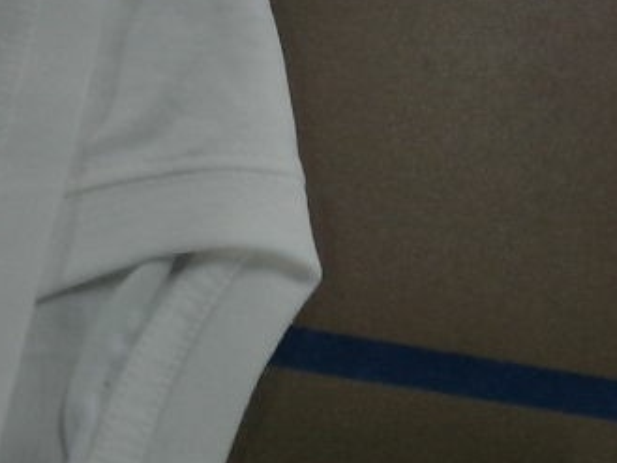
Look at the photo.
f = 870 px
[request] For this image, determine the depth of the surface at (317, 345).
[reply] 20.1 centimeters.
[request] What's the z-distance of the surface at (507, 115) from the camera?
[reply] 22.1 centimeters.
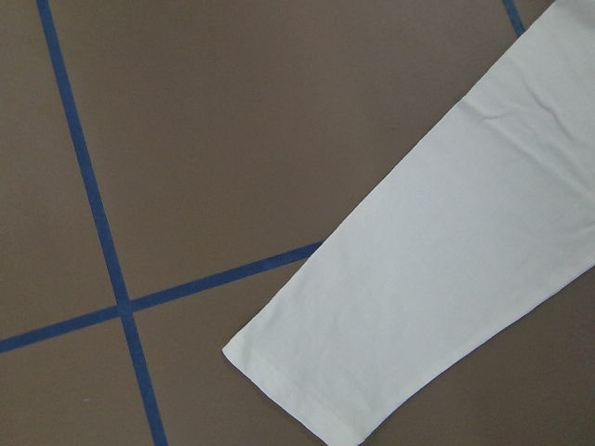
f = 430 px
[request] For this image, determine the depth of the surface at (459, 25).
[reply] 38.8 centimeters.
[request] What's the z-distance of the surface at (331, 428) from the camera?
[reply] 34.0 centimeters.
